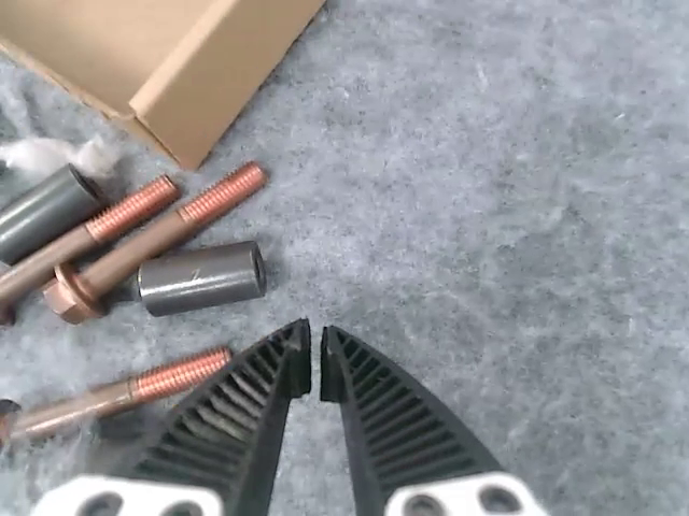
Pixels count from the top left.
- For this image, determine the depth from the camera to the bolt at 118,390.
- 14.1cm
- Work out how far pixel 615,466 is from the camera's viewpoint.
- 14.0cm
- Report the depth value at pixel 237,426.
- 9.0cm
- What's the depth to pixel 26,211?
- 15.2cm
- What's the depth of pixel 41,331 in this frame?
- 15.5cm
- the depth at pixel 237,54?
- 14.8cm
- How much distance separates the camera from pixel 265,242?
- 16.1cm
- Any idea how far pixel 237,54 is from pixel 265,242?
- 5.9cm
